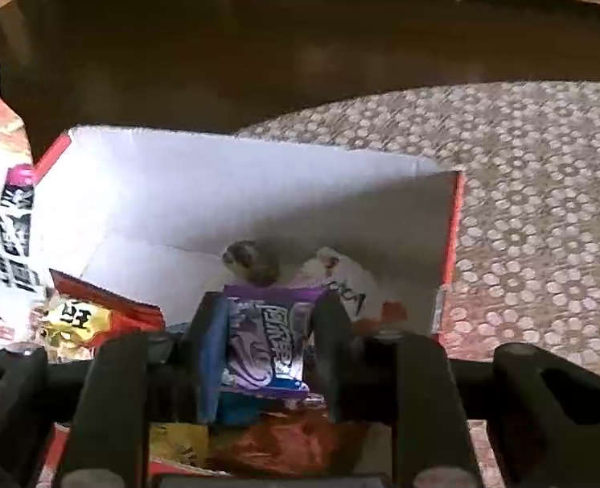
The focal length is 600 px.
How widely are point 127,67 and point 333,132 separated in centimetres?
128.3

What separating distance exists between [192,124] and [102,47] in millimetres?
576

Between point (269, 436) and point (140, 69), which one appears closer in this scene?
point (269, 436)

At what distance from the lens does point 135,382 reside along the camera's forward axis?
0.263 feet

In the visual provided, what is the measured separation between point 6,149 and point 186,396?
0.521 feet

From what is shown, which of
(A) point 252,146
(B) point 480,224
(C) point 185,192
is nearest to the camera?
(A) point 252,146

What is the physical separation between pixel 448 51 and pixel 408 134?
3.723 feet

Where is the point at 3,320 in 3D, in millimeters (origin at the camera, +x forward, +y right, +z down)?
(209, -112, 32)

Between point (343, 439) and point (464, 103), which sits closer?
point (343, 439)

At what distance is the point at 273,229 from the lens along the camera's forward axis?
1.393 feet

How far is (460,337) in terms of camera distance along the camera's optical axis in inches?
15.47

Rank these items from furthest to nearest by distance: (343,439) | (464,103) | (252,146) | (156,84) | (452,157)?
1. (156,84)
2. (464,103)
3. (452,157)
4. (252,146)
5. (343,439)

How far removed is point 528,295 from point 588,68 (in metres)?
1.33

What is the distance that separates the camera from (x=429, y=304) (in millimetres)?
404

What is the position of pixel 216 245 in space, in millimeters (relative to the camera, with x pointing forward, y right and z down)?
(450, -62, 1)

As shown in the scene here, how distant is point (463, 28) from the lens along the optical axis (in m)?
1.63

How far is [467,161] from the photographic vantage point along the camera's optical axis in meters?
0.52

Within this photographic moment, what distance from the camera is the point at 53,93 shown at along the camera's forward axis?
1.60 m

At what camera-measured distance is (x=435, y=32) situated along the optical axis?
163.1cm

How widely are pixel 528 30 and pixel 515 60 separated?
177mm

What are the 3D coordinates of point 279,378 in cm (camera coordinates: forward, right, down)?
(12.7, -0.4, 2.9)

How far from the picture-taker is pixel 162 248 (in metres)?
0.46

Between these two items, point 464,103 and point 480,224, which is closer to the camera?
point 480,224
